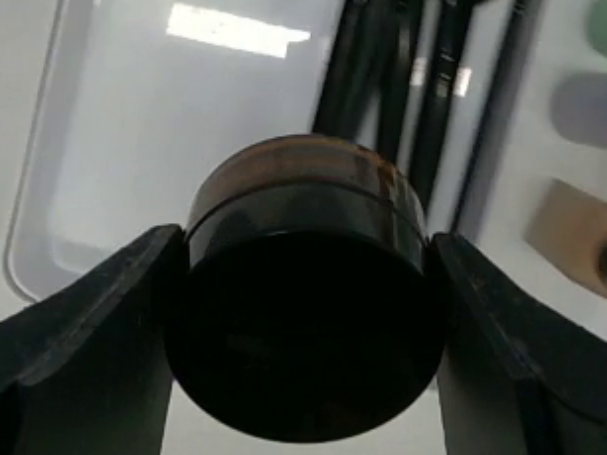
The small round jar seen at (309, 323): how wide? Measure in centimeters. 4.0
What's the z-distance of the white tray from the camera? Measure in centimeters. 34.3
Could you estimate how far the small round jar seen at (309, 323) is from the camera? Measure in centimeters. 12.0
